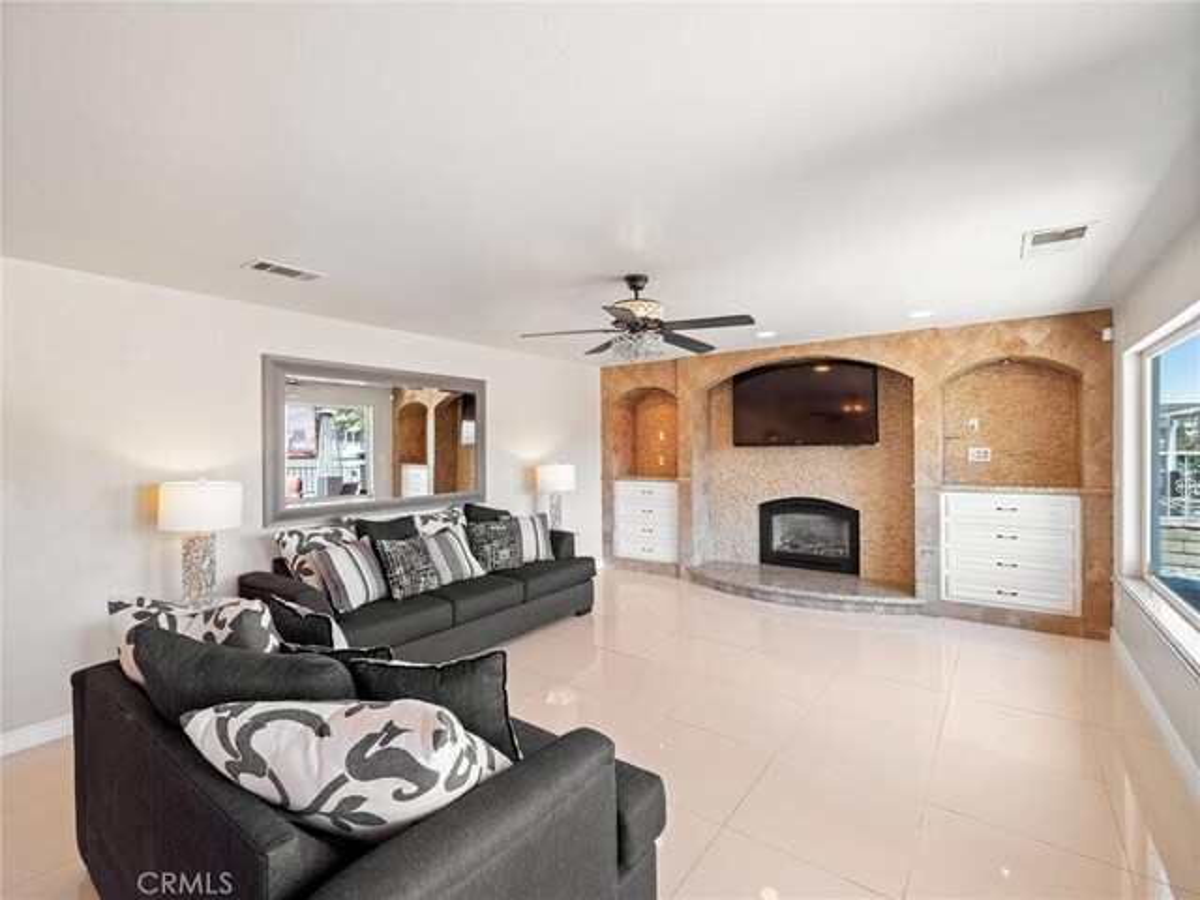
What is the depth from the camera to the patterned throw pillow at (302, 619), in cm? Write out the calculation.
Opposite edges: (272, 617), (349, 645)
Physical span across the view ≈ 28.5 cm
Apparent span = √((349 − 272)² + (645 − 617)²) = 82 px
Focal length ≈ 560 px
Depth = focal length × physical span ÷ apparent span = 560 × 28.5 ÷ 82 = 194.6 cm
